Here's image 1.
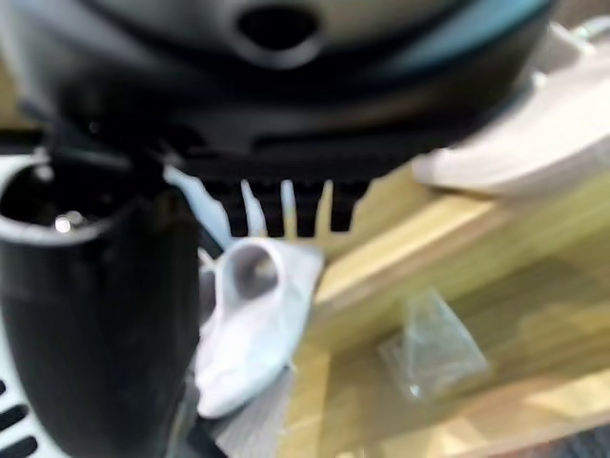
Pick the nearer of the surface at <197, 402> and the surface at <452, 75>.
surface at <452, 75>
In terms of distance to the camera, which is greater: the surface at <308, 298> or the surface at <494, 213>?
surface at <308, 298>
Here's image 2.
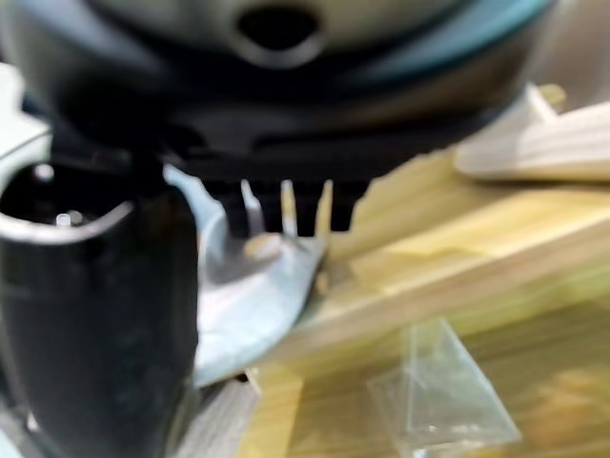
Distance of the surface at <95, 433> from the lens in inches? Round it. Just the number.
3
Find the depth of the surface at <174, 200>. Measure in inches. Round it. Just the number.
3
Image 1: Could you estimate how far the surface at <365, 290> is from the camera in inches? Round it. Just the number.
9
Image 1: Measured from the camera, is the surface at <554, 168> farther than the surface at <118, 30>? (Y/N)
Y
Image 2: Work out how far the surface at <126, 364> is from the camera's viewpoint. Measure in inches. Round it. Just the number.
3
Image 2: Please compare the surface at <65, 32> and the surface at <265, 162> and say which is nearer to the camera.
surface at <65, 32>
